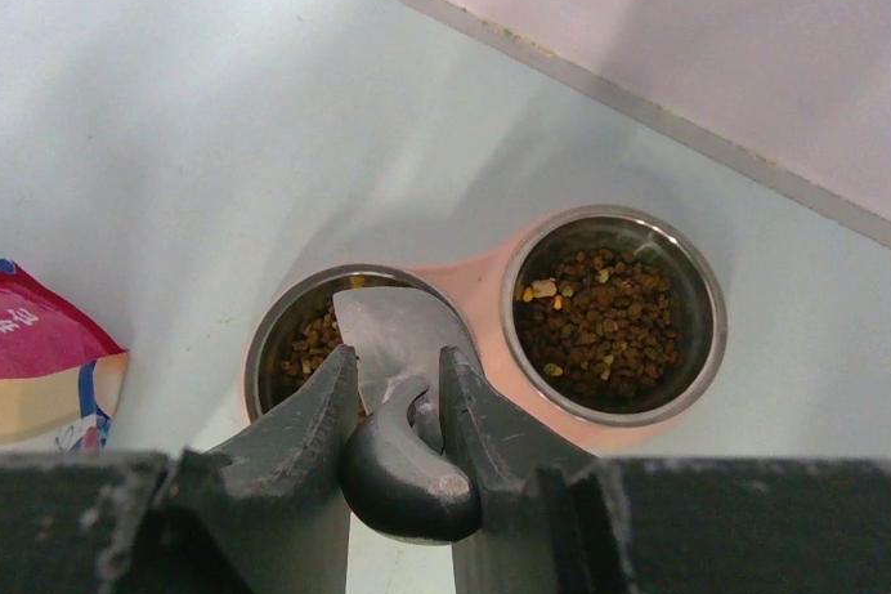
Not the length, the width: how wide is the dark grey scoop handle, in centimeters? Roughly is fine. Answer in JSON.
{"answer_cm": 2}

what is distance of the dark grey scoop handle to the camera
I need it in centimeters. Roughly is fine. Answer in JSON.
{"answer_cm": 9}

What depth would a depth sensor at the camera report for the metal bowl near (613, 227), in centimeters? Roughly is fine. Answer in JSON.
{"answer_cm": 35}

